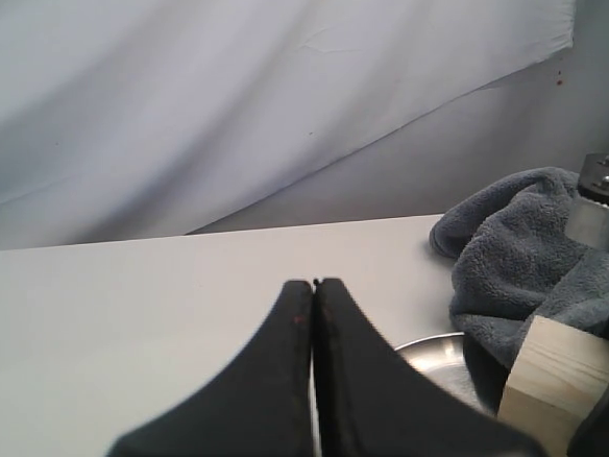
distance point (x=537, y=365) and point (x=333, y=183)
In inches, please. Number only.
21.4
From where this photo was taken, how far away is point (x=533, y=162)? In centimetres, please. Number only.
79.7
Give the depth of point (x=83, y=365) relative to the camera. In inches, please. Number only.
15.3
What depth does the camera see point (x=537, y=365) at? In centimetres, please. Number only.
23.5
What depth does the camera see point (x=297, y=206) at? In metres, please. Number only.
0.768
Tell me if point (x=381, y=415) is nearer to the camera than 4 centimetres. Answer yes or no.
no
